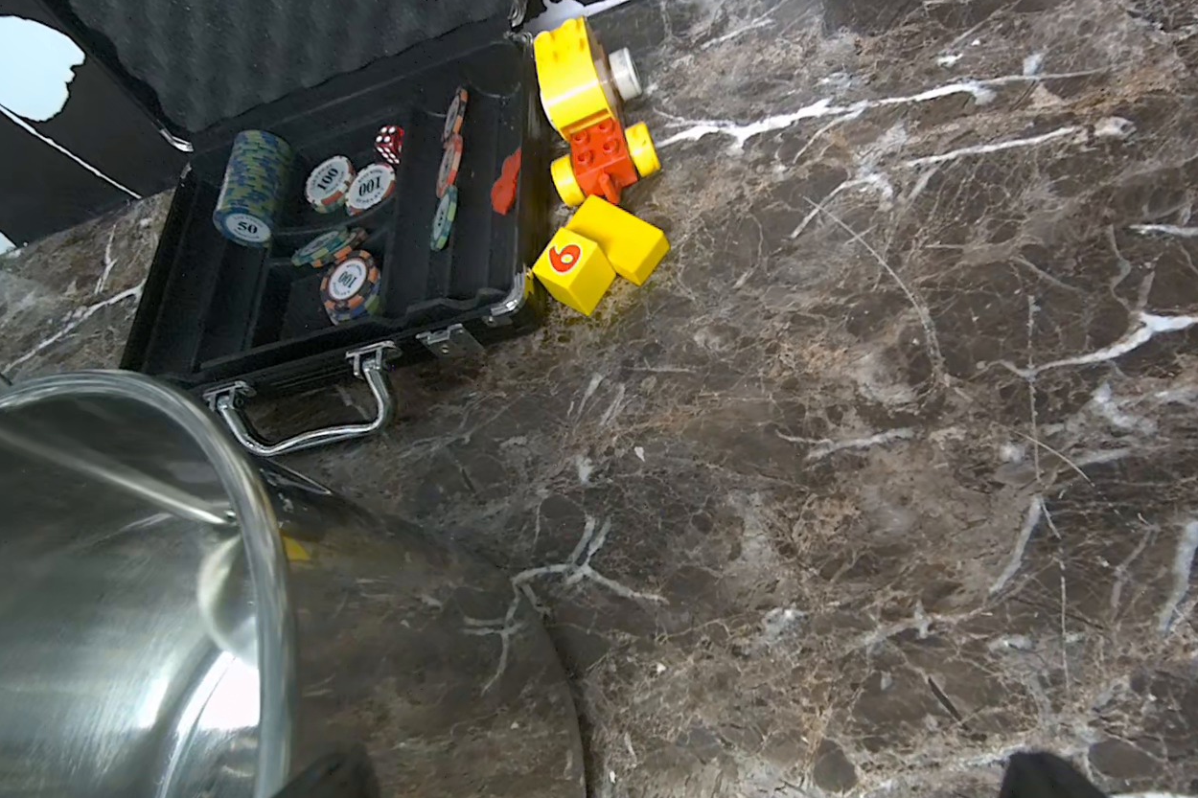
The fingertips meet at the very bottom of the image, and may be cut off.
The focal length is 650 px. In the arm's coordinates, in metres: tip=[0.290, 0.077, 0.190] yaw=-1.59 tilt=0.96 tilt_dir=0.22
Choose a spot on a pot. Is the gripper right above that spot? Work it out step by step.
Pot: at (17, 667)
Spot straight below the gripper: (830, 760)
Error right in the picture ~ -0.312 m
Error up in the picture ~ 0.028 m
Picture right, in the arm's axes = (cos(yaw), sin(yaw)) = (cos(-1.59), sin(-1.59)) = (-0.019, -1.000)
Picture up, in the arm's axes = (-sin(yaw), cos(yaw)) = (1.000, -0.019)
Move = error right * picture right + error up * picture up = -0.312 * (-0.019, -1.000) + 0.028 * (1.000, -0.019) = (0.034, 0.311) m
Target = tip + move = (0.290, 0.077) + (0.034, 0.311) = (0.324, 0.388) m
Length of the move = sqrt(0.034**2 + 0.311**2) = 0.313 m
Lined up (within 0.02 m)? 0.313 >= 0.02, so no
